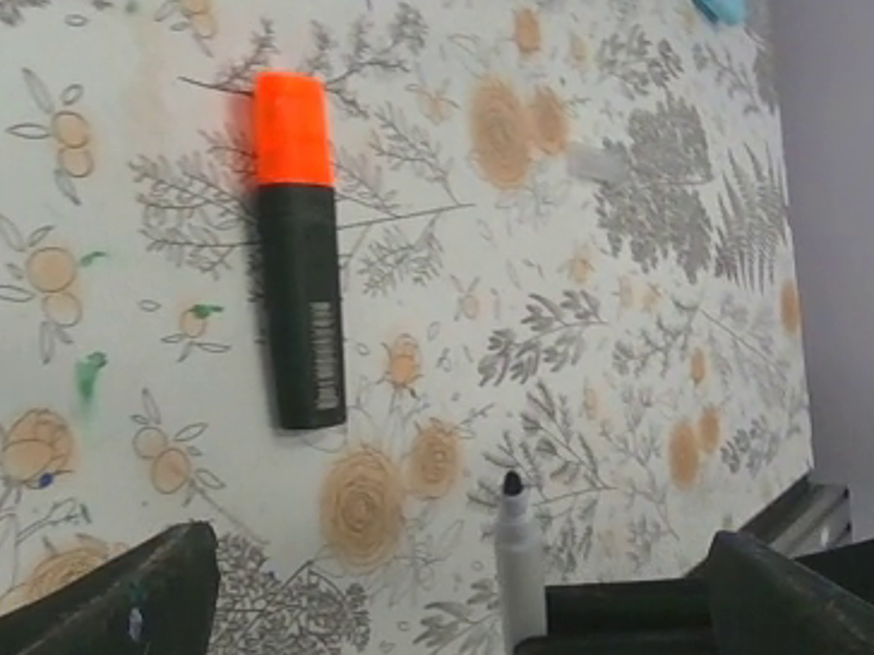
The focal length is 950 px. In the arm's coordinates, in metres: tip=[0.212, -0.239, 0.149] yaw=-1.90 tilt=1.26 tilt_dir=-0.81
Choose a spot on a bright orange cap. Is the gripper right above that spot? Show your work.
Bright orange cap: pixel (286, 97)
Where the gripper would land: (17, 547)
Offset right in the image ≈ 0.060 m
Offset up in the image ≈ 0.131 m
Image right, in the arm's axes = (cos(yaw), sin(yaw)) = (cos(-1.90), sin(-1.90)) = (-0.323, -0.946)
Image up, in the arm's axes = (-sin(yaw), cos(yaw)) = (0.946, -0.323)
Move = offset right × image right + offset up × image up = 0.060 × (-0.323, -0.946) + 0.131 × (0.946, -0.323) = (0.105, -0.099) m
New position = tip + move = (0.212, -0.239) + (0.105, -0.099) = (0.317, -0.338) m
Length of the move = √(0.105² + (-0.099)²) = 0.144 m
Lined up (within 0.02 m)? 0.144 ≥ 0.02, so no
